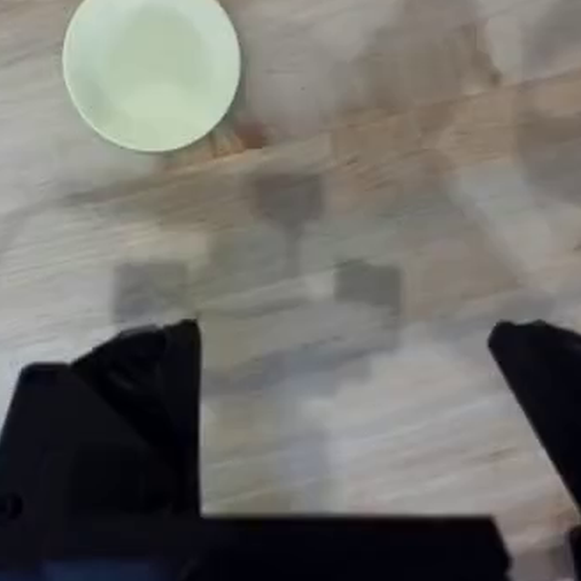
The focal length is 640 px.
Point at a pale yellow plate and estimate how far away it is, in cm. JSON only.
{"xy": [153, 50], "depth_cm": 42.2}
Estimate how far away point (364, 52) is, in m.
0.432
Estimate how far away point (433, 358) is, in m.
0.451
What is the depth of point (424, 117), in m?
0.437
